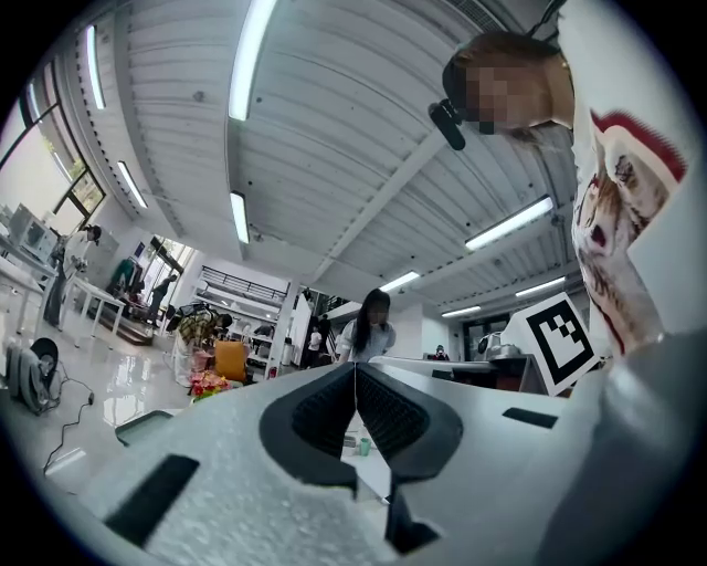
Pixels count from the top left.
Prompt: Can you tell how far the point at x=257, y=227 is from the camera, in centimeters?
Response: Approximately 287.2 centimeters

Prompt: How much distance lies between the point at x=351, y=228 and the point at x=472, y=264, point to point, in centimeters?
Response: Approximately 246.7 centimeters

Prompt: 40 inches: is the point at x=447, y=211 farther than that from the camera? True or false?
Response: True

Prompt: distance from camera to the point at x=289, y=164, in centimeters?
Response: Approximately 171.5 centimeters

